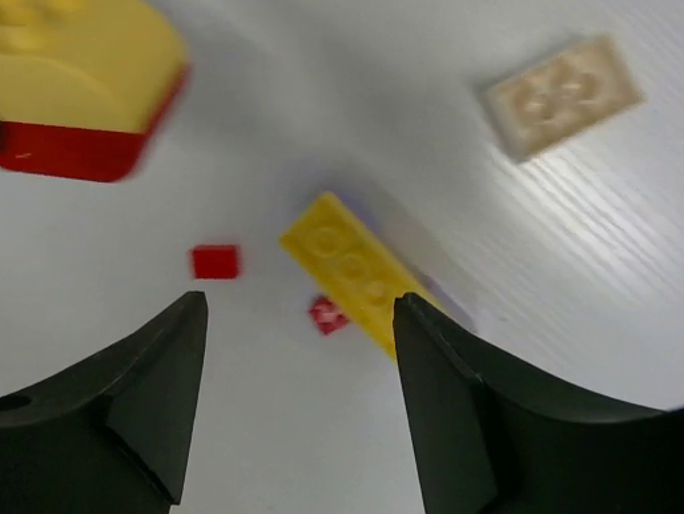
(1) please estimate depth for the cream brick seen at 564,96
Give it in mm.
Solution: 214 mm.
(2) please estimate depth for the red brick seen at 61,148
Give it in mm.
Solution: 132 mm.
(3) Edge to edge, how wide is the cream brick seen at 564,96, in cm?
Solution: 3.4 cm.
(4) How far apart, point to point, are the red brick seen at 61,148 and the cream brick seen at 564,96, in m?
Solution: 0.190 m.
